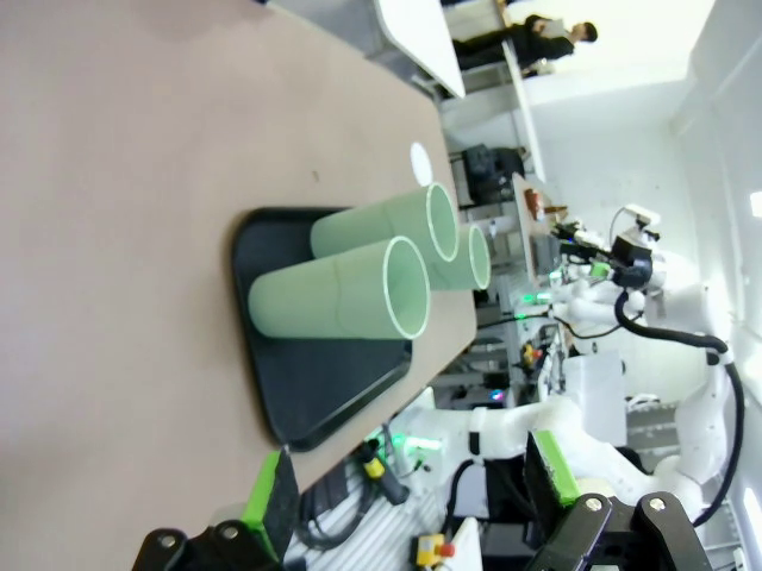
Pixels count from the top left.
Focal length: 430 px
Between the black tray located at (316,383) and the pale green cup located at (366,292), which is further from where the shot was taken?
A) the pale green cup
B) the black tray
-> B)
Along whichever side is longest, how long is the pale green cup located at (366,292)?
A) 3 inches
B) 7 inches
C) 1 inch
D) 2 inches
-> B)
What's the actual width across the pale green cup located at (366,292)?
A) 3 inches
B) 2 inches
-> A)
